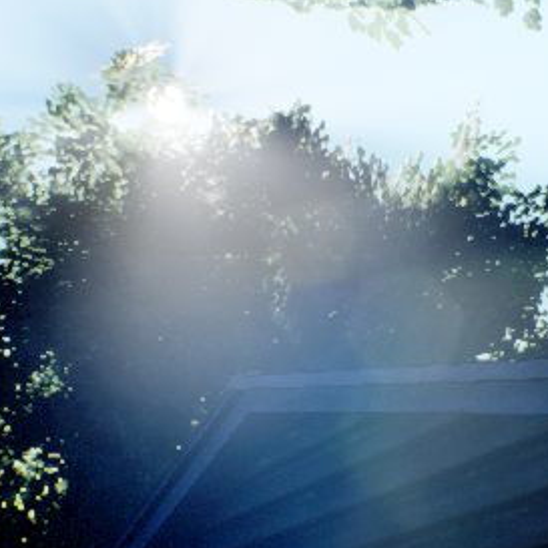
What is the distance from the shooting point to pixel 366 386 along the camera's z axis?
10.6 feet

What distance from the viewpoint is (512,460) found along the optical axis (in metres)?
3.02

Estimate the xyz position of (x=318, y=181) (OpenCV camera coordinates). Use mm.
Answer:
(1567, -3093, 21768)

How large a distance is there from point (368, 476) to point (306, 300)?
18.4 metres

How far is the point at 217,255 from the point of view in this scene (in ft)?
81.5

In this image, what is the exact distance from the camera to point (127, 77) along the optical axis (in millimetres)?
23294

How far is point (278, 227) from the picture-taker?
86.7 feet

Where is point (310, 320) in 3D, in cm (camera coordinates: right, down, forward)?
(128, 158, 2152)

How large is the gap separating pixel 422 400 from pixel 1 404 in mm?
19932

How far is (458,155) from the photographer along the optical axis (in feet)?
80.2

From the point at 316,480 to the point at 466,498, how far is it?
47.9 inches

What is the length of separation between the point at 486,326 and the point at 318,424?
19.1m

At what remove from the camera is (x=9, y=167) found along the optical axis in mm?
21770

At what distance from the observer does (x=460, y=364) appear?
8.74 feet

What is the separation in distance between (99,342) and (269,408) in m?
16.8

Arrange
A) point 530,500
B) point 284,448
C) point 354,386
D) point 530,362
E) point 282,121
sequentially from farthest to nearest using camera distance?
point 282,121, point 284,448, point 354,386, point 530,500, point 530,362

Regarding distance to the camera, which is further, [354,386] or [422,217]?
[422,217]

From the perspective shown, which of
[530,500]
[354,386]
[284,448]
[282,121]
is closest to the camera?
[530,500]

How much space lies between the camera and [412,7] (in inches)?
396

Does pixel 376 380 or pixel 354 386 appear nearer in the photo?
pixel 376 380

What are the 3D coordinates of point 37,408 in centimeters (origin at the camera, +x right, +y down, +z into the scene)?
(-661, 385, 1916)

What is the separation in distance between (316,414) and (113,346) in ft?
55.4

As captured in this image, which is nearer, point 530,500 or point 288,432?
point 530,500
